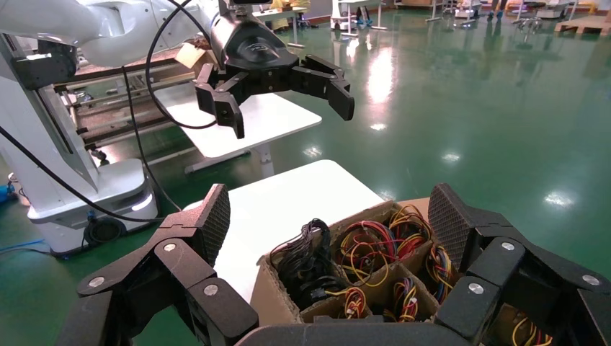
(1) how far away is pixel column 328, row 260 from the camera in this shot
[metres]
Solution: Estimated at 0.450 metres.
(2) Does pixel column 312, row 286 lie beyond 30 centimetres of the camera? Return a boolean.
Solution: true
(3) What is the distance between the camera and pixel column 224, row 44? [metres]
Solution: About 0.331 metres from the camera.
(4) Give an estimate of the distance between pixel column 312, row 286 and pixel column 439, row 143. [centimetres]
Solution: About 228.2 centimetres apart.
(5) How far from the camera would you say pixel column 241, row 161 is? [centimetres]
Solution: 236.9 centimetres, roughly.
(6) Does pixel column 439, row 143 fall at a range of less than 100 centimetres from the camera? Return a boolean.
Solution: false
